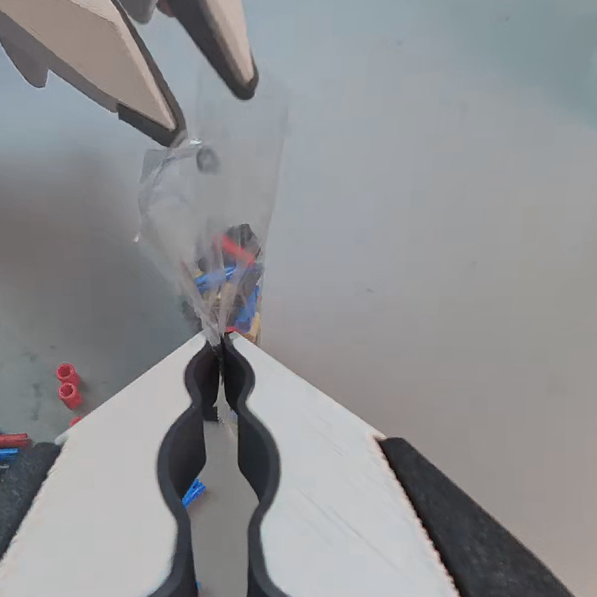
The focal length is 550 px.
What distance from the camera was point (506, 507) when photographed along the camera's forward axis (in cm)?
19.6

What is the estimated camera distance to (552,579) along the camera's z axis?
0.072 meters

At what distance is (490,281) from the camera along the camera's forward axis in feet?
0.828

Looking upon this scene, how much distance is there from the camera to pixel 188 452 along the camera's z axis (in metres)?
0.096

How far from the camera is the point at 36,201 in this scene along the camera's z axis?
0.819 feet

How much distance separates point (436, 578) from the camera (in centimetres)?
7.0

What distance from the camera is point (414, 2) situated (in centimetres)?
35.8

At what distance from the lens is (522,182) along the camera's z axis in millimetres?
288
